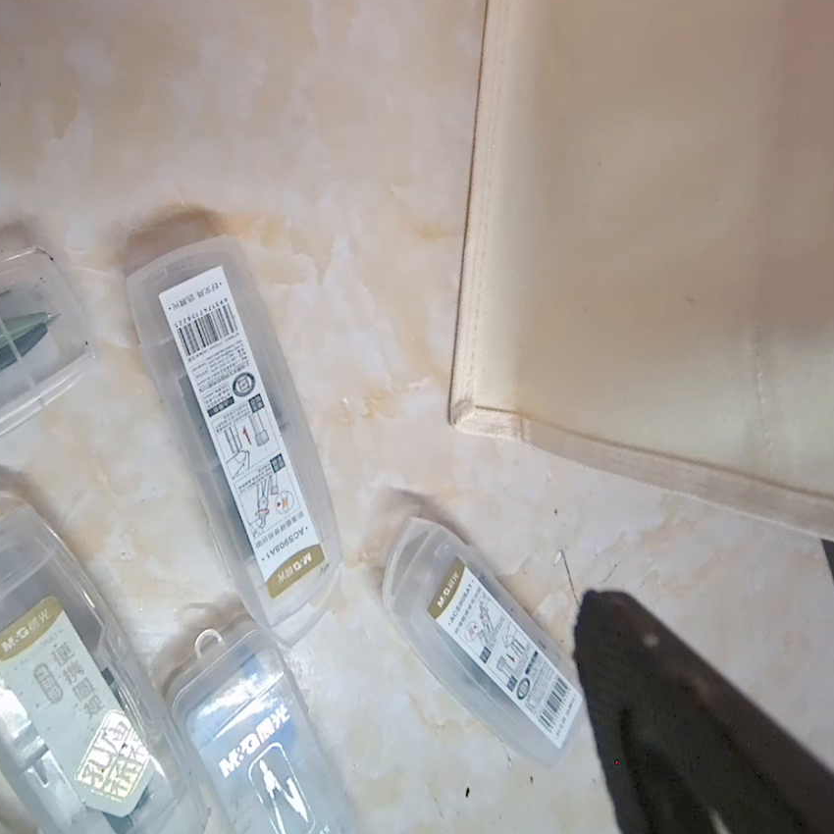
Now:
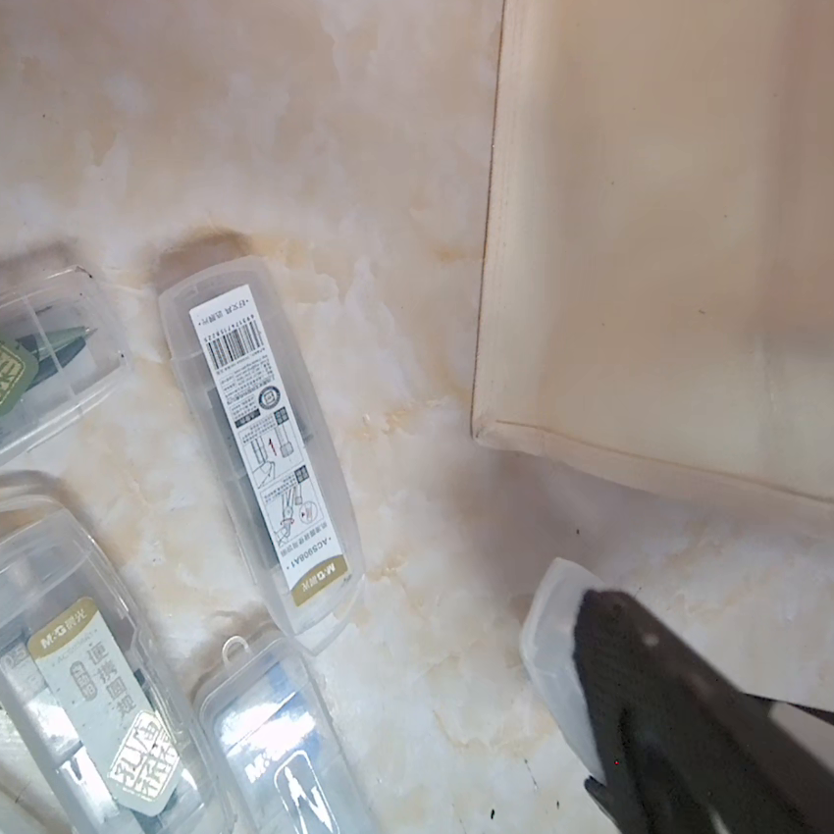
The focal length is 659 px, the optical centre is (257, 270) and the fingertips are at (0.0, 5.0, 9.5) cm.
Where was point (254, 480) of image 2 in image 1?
[228, 470]
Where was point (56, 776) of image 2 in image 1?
[20, 780]
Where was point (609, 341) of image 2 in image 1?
[593, 325]
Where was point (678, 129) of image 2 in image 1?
[669, 107]
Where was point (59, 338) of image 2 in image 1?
[18, 324]
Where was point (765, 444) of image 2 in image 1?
[752, 436]
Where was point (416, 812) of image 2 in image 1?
[391, 794]
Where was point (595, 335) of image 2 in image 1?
[578, 318]
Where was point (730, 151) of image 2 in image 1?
[723, 132]
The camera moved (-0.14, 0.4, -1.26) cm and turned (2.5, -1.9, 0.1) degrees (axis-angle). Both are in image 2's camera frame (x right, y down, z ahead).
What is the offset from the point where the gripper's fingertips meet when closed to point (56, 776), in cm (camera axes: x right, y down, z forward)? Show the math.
In image 1: (20, 780)
Lens distortion: small
Corrected for the turn = (20, 780) rotated by (-2.5, 1.9, -0.1) degrees = (37, 822)
Disparity in y = 822 - 776 = 46 px
Pixels from centre = 822 - 270 = 552 px
Depth = (focal length * move down - pixels from centre * move ahead) / disparity = (659 * 0.4 - 552 * (-1.26)) / 46 = (263.6 - (-695.52)) / 46 = 959.12 / 46 = 20.9 cm
Right of the camera ≈ -6.4 cm
Down from the camera ≈ 15.1 cm
From the fingertips = (right, down, depth) - fingertips = (-6.4, 15.1, 20.9) - (0.0, 5.0, 9.5) = (-6.4, 10.1, 11.4) cm
If I closed now, would that point be between the fingertips? no
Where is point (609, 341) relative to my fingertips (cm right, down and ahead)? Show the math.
In image 1: (593, 325)
Lens distortion: small
Corrected for the turn = (593, 325) rotated by (-2.5, 1.9, -0.1) degrees = (623, 355)
Disparity in x = 623 - 609 = 14 px
Pixels from centre = 623 - 257 = 366 px
Depth = (focal length * move right - pixels from centre * move ahead) / disparity = (659 * (-0.14) - 366 * (-1.26)) / 14 = (-92.26 - (-461.16)) / 14 = 368.9 / 14 = 26.3 cm
Right of the camera = (x - centre x) * depth / focal length = (609 - 257) * 26.3 / 659 = 14.0 cm
Down from the camera = (y - centre y) * depth / focal length = (341 - 270) * 26.3 / 659 = 2.8 cm
From the fingertips = (right, down, depth) - fingertips = (14.0, 2.8, 26.3) - (0.0, 5.0, 9.5) = (14.0, -2.2, 16.8) cm
If I closed now, would that point be between the fingertips? no
